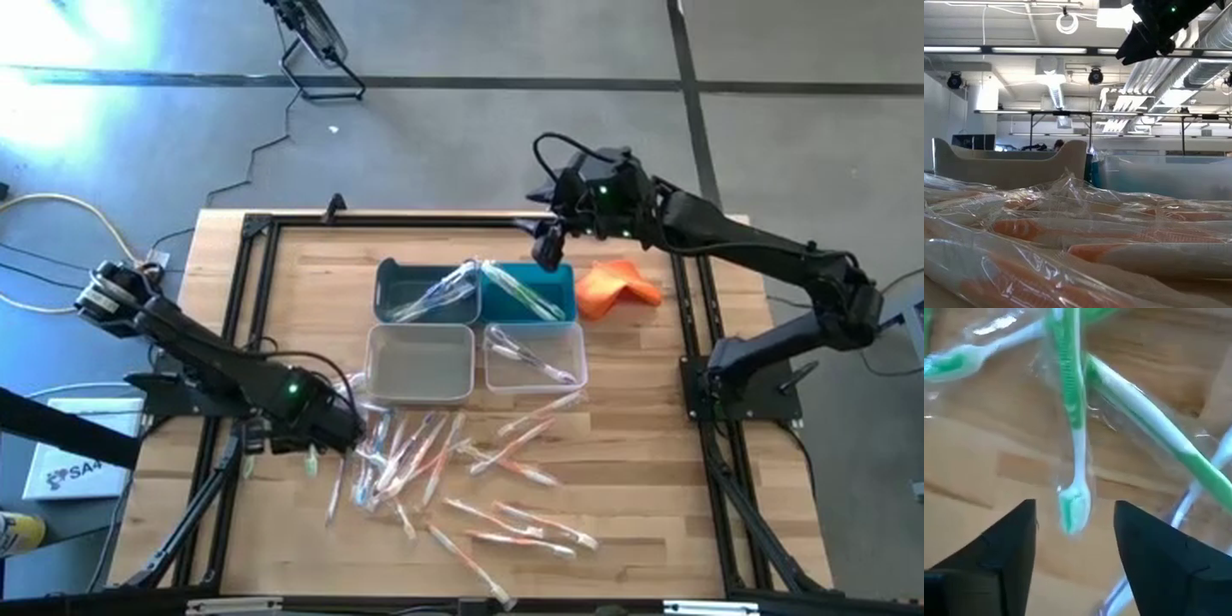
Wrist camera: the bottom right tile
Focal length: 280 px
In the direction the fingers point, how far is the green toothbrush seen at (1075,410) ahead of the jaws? 4.0 centimetres ahead.
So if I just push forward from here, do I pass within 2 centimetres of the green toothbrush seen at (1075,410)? No
